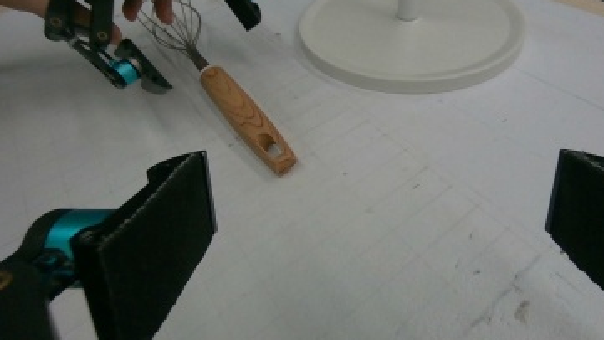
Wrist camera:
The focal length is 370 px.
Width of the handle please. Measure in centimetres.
roughly 2.1 centimetres

